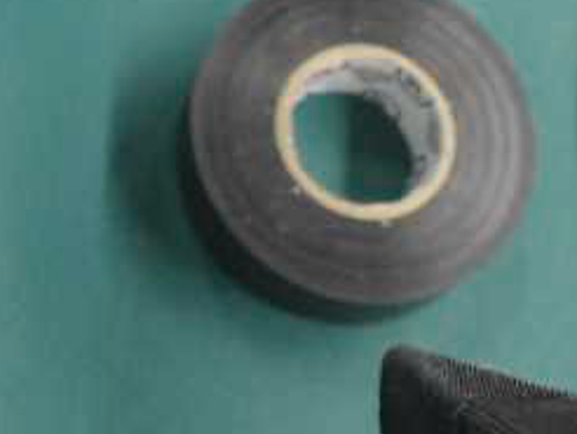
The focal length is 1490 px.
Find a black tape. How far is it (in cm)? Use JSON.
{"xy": [308, 252], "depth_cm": 28.4}
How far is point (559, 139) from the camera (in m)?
0.317
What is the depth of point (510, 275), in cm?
30.7
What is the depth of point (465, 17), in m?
0.300
